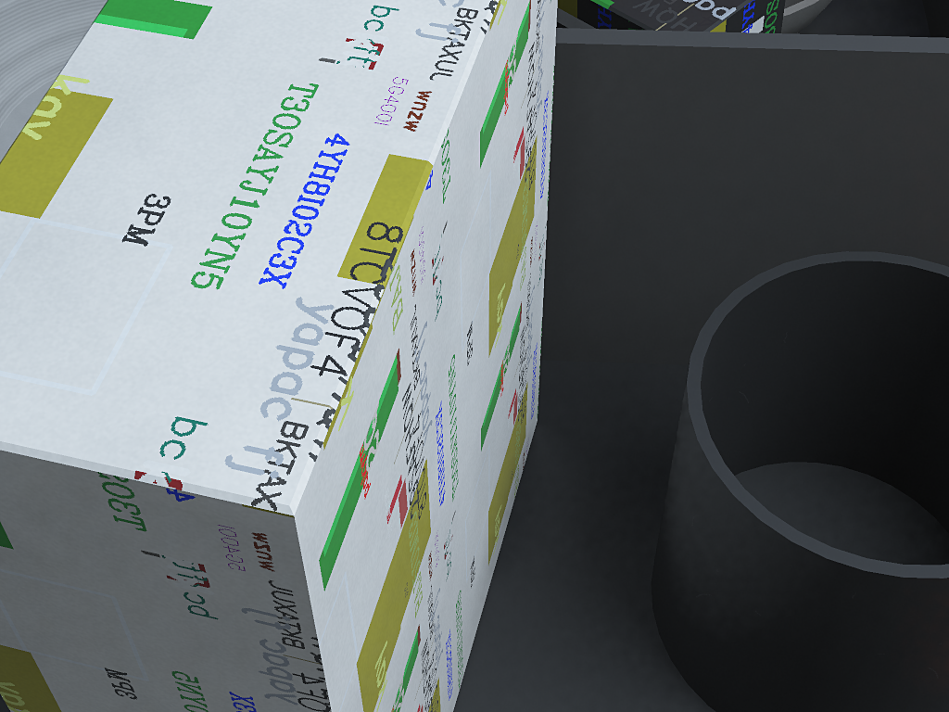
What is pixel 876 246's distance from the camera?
39.0cm

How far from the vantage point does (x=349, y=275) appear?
20.4 cm

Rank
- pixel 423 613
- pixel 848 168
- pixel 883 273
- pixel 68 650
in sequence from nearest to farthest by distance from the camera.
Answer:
1. pixel 68 650
2. pixel 423 613
3. pixel 883 273
4. pixel 848 168

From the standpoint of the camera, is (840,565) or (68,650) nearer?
(68,650)

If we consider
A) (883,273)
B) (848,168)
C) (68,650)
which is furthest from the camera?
(848,168)

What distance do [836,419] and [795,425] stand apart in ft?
0.035

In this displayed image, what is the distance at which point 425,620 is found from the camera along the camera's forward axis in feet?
0.968

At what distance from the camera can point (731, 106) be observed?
1.163ft

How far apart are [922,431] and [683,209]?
0.085m

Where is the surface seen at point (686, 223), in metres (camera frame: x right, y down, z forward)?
(0.056, -0.035, 0.387)

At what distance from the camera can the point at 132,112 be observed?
0.225 meters

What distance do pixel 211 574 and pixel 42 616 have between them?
0.137ft

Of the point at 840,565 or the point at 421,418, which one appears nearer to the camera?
the point at 421,418

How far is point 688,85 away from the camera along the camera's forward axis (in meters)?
0.350

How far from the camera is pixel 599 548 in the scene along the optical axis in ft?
1.296

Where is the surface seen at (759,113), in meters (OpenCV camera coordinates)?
(0.070, -0.059, 0.356)

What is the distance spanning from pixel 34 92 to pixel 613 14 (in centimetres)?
21.5

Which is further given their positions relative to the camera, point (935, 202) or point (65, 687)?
point (935, 202)

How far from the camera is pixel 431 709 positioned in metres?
0.327

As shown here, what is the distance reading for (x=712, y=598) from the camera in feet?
1.095

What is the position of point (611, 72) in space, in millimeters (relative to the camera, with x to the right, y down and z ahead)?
(33, -68, 348)

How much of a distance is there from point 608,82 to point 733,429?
98mm

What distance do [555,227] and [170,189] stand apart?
0.189 metres
